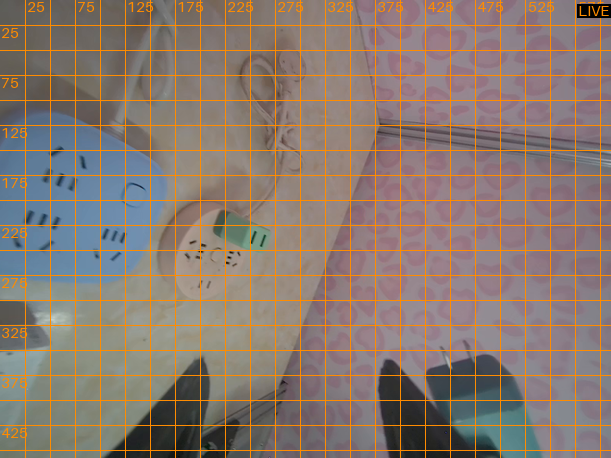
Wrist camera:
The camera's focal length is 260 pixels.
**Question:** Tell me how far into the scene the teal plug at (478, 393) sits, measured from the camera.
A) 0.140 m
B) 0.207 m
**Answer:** A

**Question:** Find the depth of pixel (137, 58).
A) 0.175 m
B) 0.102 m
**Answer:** A

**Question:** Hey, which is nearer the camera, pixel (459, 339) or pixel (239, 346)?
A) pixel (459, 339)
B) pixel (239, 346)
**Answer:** B

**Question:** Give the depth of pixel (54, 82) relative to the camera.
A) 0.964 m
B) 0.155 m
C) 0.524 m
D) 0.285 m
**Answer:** B

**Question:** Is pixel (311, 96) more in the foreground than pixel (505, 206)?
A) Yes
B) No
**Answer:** A

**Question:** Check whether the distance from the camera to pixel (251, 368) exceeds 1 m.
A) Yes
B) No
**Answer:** B

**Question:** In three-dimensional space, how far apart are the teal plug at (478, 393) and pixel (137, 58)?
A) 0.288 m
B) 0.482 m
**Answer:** A

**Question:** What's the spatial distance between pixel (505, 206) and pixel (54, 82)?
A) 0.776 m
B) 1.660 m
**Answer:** A

